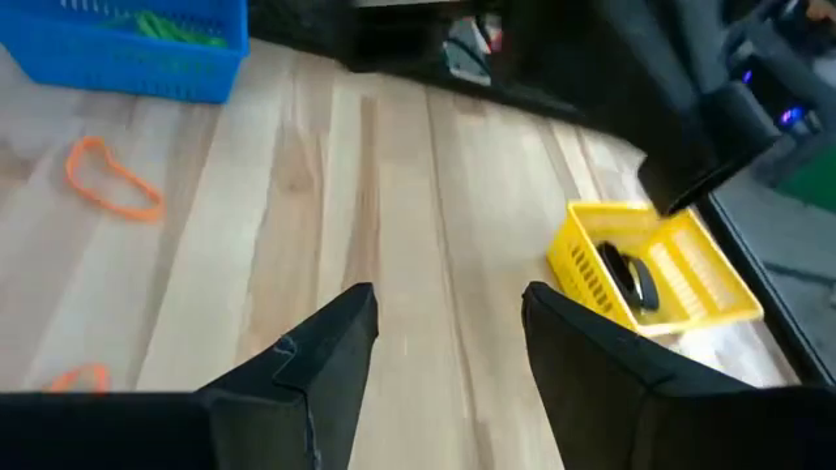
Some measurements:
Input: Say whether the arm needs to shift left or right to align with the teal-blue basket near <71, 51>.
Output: Measured against the claw, the teal-blue basket near <71, 51> lies left.
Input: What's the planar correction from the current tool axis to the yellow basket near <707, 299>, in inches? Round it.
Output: In the tool frame, pointing the fingers straight at the yellow basket near <707, 299> calls for a shift of 10 inches to the right and 5 inches down.
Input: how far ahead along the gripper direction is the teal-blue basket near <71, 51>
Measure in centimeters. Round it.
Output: To be level with the teal-blue basket near <71, 51>, the gripper must still advance 20 centimeters.
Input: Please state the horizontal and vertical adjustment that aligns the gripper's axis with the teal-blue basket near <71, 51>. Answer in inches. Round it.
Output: Aligning the claw with the teal-blue basket near <71, 51> in gripper coordinates takes 9 inches to the left and 3 inches up.
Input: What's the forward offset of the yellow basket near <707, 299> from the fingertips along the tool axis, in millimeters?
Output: Measured along the approach axis, the fingertips are short of the yellow basket near <707, 299> by 233 millimeters.
